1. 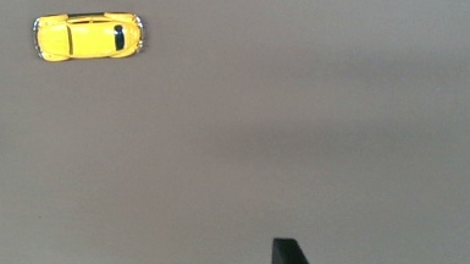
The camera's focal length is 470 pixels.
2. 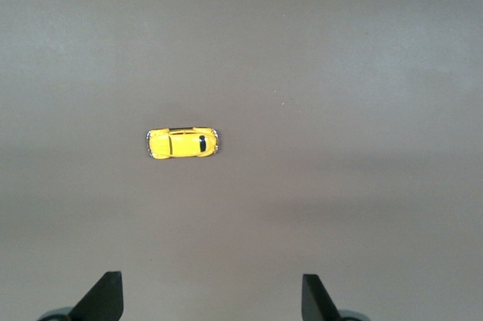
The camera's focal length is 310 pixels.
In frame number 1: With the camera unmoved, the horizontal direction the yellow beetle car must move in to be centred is right.
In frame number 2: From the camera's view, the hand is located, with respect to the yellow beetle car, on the right.
